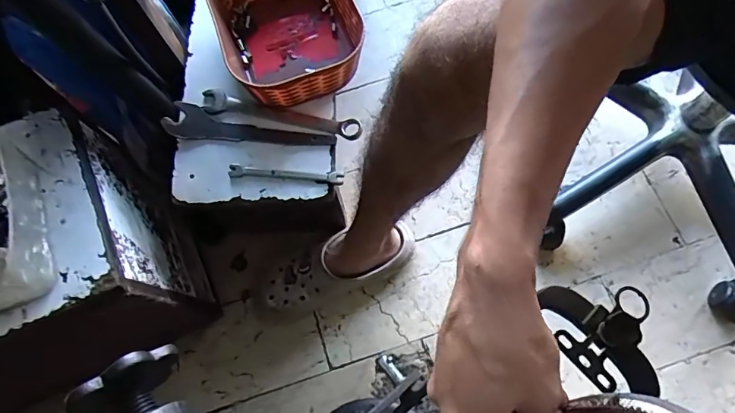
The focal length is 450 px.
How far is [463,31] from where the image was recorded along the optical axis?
0.975ft

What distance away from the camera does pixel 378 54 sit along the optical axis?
86.2 cm

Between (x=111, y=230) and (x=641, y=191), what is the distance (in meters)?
0.776

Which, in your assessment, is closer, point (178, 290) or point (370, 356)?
point (178, 290)

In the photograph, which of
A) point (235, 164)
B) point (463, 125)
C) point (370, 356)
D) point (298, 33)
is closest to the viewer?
point (463, 125)

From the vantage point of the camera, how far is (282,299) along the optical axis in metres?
0.673

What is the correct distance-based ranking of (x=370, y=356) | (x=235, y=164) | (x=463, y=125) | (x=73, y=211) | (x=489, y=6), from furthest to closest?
1. (x=370, y=356)
2. (x=235, y=164)
3. (x=73, y=211)
4. (x=463, y=125)
5. (x=489, y=6)

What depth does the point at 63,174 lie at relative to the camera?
480 mm

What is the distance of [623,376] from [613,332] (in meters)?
0.043

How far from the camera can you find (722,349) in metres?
0.677

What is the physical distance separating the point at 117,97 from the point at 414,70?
0.399 meters

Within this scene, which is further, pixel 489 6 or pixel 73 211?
pixel 73 211

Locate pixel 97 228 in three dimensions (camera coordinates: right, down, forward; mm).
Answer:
(-276, 23, 463)

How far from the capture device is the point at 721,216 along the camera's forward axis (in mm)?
655

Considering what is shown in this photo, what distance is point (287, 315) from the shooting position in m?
0.711

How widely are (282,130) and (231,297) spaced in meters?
0.329

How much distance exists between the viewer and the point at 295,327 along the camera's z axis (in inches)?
27.97

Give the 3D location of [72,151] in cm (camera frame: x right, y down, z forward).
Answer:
(-32.1, -6.0, 49.2)

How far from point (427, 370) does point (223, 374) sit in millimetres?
312

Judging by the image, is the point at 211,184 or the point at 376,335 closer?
the point at 211,184

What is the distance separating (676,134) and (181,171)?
27.54 inches

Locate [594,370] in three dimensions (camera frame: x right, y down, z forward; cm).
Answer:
(19.5, 14.1, 38.9)

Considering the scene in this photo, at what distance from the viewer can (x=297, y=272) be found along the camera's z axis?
2.257 feet
